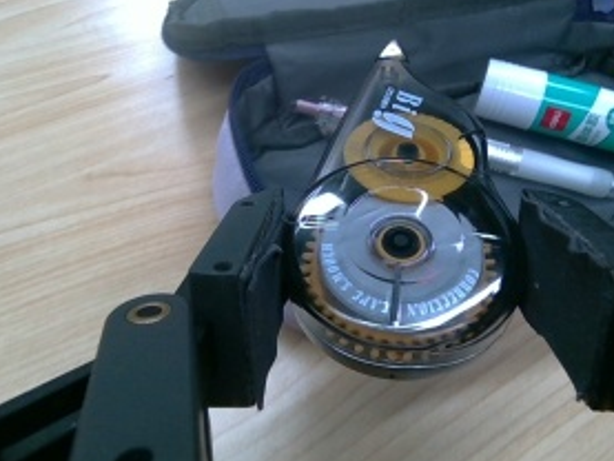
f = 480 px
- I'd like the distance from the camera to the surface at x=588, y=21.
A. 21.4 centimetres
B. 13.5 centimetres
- A.
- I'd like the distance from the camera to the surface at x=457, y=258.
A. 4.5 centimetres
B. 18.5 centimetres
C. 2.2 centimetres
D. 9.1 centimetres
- D.
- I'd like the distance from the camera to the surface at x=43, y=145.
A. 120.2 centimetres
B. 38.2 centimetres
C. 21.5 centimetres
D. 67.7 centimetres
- C.
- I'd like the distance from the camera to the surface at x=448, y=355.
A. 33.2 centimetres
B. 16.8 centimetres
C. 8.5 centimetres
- C.
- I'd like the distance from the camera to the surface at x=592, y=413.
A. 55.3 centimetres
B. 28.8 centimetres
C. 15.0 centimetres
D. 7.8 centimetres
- C.
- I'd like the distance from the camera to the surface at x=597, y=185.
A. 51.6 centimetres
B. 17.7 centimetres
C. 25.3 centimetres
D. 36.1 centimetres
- B.
